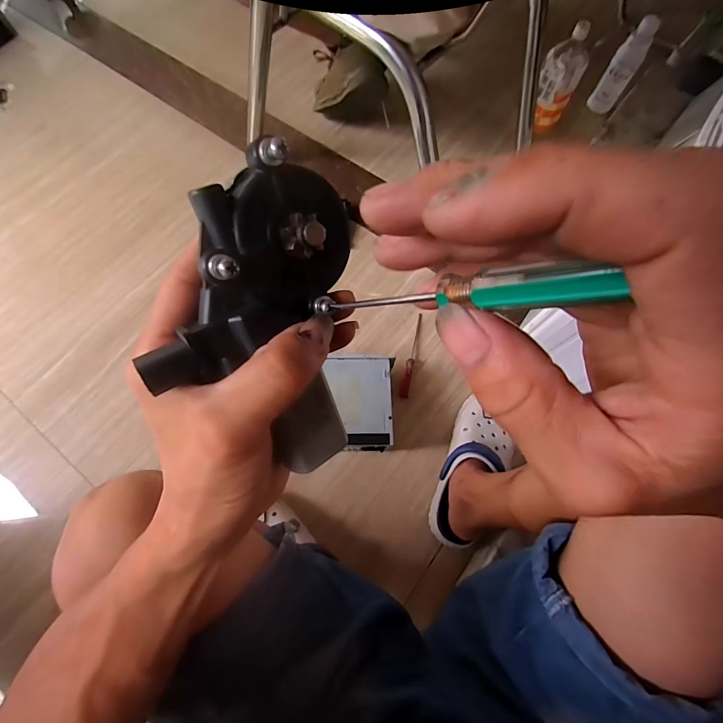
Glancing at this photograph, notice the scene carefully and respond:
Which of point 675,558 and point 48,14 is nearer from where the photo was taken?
point 675,558

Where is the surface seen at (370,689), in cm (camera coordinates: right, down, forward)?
(0.8, 31.2, 33.4)

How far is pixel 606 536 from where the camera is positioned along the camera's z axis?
0.286 m

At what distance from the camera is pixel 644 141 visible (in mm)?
792

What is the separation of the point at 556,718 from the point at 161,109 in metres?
1.420

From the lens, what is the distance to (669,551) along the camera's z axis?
24.6 cm

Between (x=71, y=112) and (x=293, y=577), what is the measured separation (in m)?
1.344

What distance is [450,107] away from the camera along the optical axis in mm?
1080

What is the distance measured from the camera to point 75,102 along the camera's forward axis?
3.261ft

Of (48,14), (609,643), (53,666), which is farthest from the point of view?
(48,14)

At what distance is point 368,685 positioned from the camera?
33.7cm

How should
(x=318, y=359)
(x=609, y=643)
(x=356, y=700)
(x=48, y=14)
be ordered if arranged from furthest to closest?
(x=48, y=14) → (x=356, y=700) → (x=609, y=643) → (x=318, y=359)

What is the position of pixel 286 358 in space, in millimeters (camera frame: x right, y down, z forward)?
(-30, -1, 140)

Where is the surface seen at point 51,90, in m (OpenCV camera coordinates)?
(-0.878, -0.763, 0.996)

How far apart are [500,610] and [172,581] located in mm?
344

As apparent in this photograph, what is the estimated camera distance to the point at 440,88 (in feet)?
3.473

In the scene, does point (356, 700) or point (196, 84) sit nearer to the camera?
point (356, 700)

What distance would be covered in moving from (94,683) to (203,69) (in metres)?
1.340

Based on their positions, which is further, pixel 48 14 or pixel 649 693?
pixel 48 14

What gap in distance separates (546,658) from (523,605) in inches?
1.68

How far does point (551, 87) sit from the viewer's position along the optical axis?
33.00 inches

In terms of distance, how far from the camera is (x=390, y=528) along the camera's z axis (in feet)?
2.165

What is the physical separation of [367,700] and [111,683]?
0.238 meters
